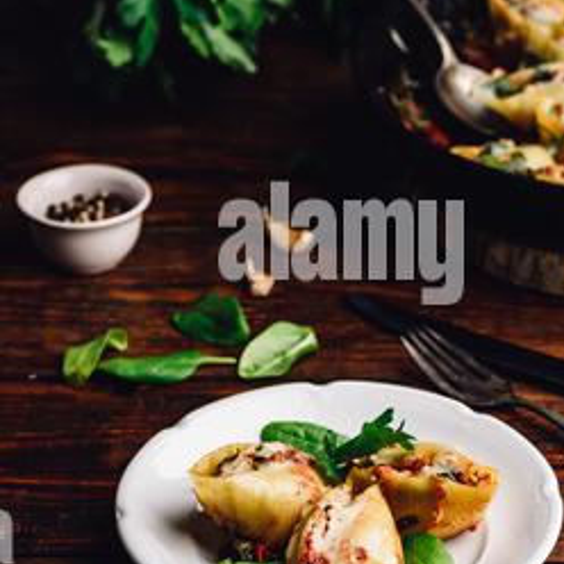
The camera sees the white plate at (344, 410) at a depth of 117 centimetres.
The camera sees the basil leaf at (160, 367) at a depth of 124 centimetres.
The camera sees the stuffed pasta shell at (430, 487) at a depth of 106 centimetres.
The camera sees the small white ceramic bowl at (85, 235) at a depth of 133 centimetres.
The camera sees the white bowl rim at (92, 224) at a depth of 133 centimetres.
